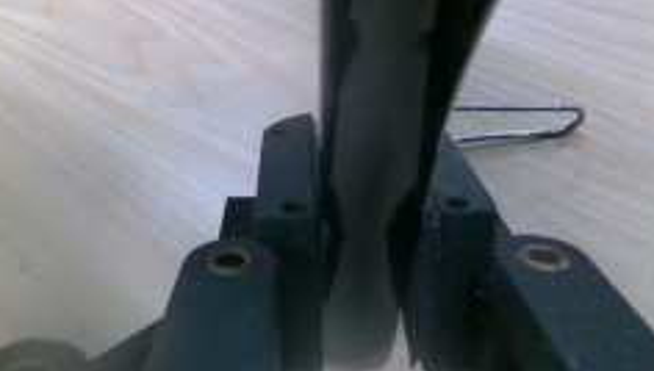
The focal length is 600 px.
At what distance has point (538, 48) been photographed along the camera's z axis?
0.226m

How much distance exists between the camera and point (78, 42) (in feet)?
0.900

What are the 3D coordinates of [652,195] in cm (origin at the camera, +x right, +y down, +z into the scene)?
(9.7, 0.2, 18.6)

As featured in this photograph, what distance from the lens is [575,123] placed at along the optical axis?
204mm

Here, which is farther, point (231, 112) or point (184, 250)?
point (231, 112)

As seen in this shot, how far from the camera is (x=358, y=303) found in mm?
89

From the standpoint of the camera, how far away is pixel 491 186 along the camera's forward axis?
196mm

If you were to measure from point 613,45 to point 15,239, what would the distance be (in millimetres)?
229

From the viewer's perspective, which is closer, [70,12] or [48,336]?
[48,336]

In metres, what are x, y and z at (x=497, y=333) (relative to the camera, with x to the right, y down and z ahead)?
(0.020, 0.018, 0.076)

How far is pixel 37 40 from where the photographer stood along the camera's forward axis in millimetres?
281

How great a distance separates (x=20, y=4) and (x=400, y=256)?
296mm

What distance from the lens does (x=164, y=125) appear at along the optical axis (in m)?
0.234

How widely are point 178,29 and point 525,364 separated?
23.8 centimetres

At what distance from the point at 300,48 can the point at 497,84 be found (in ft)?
0.263

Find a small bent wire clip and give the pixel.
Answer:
(519, 128)

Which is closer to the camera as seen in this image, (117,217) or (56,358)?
(56,358)

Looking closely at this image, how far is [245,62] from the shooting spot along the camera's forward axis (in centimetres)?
24.7
